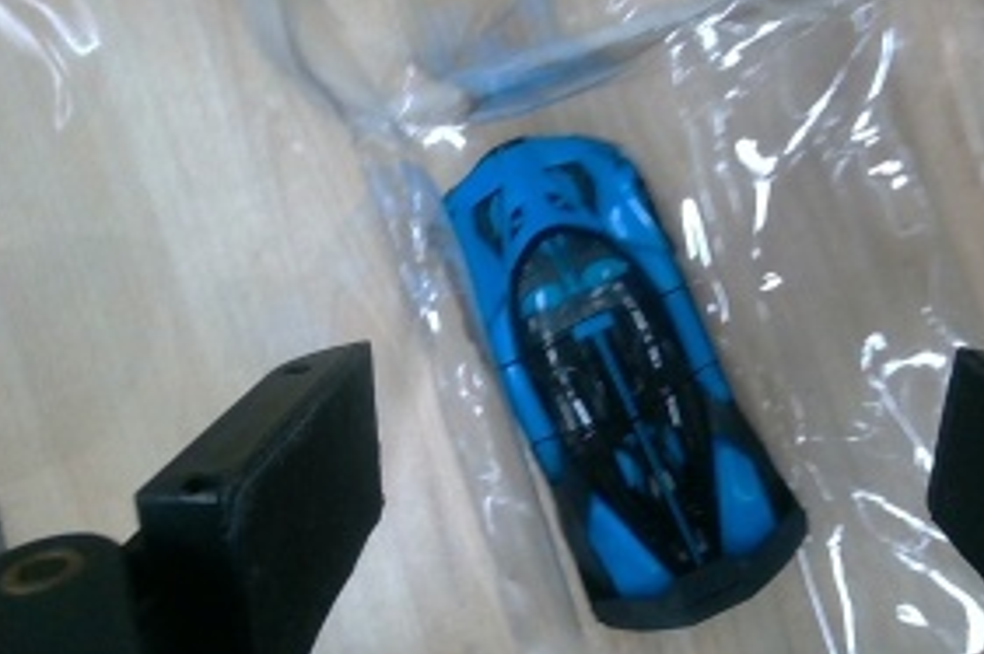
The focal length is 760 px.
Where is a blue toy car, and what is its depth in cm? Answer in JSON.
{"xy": [621, 372], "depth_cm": 22.4}
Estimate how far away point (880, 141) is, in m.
0.26
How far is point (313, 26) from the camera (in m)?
0.25
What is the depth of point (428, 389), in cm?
24.9
